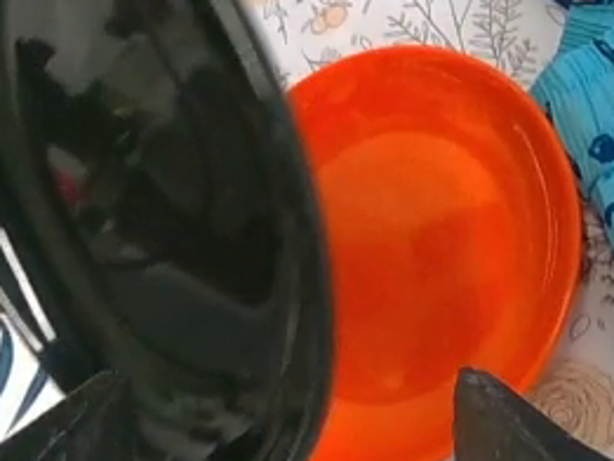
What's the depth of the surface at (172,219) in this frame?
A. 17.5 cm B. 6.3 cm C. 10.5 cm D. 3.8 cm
A
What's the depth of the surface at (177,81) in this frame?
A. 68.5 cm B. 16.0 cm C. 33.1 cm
B
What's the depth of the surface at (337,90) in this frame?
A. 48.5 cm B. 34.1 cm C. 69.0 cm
B
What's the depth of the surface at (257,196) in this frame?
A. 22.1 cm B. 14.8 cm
B
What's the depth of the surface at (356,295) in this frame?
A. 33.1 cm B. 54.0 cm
A
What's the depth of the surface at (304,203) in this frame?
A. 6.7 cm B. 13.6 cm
B
